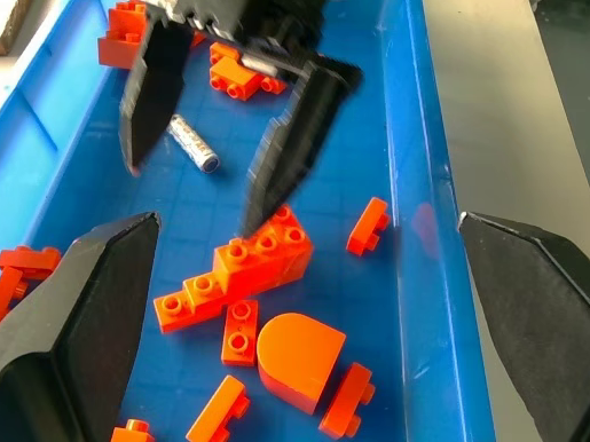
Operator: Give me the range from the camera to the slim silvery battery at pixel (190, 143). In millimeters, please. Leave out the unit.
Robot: 260
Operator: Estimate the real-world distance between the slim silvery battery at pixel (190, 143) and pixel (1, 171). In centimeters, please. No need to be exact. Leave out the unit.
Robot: 10
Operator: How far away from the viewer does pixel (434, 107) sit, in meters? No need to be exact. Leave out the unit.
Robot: 0.22
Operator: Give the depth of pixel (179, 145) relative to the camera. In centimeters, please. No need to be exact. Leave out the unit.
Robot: 27
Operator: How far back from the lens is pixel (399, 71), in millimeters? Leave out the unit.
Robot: 273
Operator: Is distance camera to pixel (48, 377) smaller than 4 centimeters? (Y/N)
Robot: N
